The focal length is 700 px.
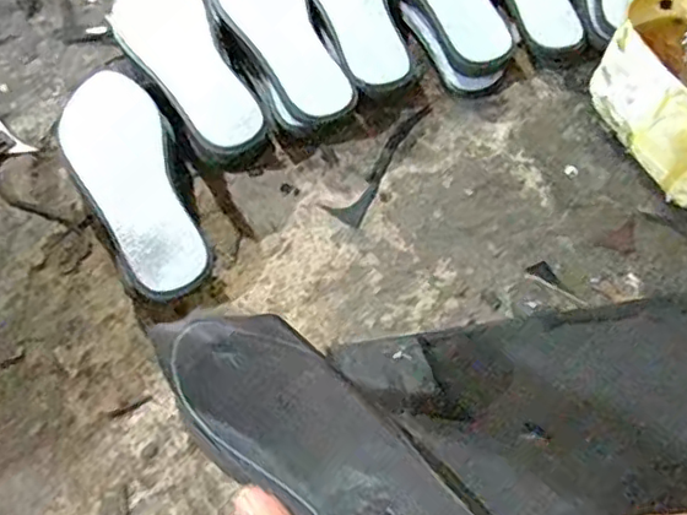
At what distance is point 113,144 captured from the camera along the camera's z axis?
649mm

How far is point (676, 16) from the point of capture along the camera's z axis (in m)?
0.66

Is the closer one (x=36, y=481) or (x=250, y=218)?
(x=36, y=481)

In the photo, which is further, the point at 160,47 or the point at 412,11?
the point at 412,11

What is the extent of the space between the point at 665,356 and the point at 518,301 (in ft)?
0.43

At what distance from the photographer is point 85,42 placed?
2.468ft

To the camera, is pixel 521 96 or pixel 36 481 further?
pixel 521 96

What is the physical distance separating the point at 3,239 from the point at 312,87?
314 millimetres

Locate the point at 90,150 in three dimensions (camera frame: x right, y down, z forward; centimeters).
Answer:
(-22.9, -9.8, 64.3)

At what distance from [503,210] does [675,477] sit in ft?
0.89

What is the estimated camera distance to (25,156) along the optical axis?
0.69 metres

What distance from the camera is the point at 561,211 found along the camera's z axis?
2.194 ft

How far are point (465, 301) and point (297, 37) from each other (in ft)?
1.02

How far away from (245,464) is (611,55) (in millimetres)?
526

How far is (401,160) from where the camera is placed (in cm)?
70.4

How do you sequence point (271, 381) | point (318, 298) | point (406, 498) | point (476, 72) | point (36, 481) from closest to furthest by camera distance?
point (406, 498) < point (271, 381) < point (36, 481) < point (318, 298) < point (476, 72)

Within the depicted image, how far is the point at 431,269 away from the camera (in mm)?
650

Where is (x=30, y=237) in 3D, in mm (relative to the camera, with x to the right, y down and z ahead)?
(-283, -19, 649)

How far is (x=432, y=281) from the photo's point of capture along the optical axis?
2.113 ft

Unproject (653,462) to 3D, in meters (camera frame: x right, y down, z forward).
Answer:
(0.245, 0.162, 0.554)

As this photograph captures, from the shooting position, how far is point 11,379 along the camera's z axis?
1.943ft

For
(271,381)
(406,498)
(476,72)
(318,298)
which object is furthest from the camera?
(476,72)

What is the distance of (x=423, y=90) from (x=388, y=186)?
0.402 feet
